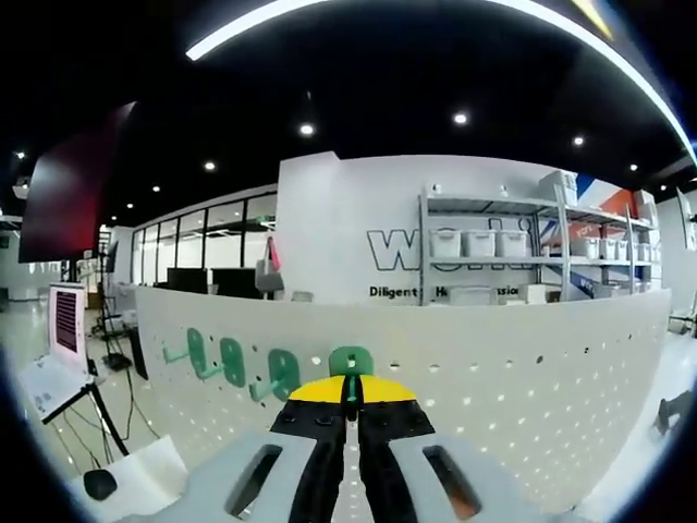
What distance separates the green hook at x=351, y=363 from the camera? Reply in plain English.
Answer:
Somewhere near 12 cm.
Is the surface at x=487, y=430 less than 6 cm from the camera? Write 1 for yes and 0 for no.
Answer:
0
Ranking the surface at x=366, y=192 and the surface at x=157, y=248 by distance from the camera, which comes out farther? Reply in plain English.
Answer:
The surface at x=157, y=248, by depth.
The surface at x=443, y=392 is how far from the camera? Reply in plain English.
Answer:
Close to 12 cm.
